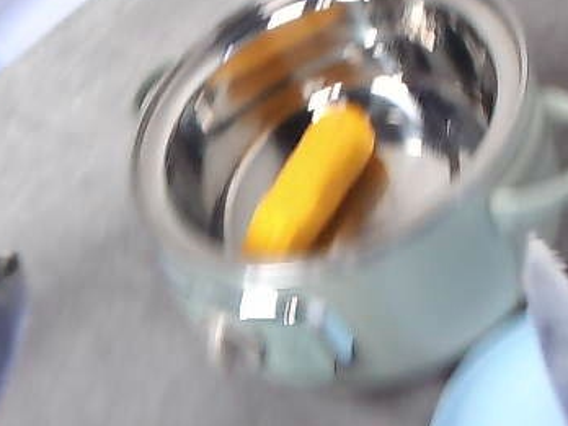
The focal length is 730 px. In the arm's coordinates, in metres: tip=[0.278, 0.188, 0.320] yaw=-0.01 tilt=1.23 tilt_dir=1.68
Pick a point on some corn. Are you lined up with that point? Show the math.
Corn: pixel (309, 178)
Spot straight below the gripper: below the picture
Error right in the picture ≈ -0.048 m
Error up in the picture ≈ 0.234 m
Picture right, in the arm's axes = (cos(yaw), sin(yaw)) = (cos(-0.01), sin(-0.01)) = (1.000, -0.010)
Picture up, in the arm's axes = (-sin(yaw), cos(yaw)) = (0.010, 1.000)
Move = error right × picture right + error up × picture up = -0.048 × (1.000, -0.010) + 0.234 × (0.010, 1.000) = (-0.046, 0.234) m
New position = tip + move = (0.278, 0.188) + (-0.046, 0.234) = (0.232, 0.422) m
Length of the move = √((-0.046)² + 0.234²) = 0.238 m
Lined up (within 0.02 m)? 0.238 ≥ 0.02, so no
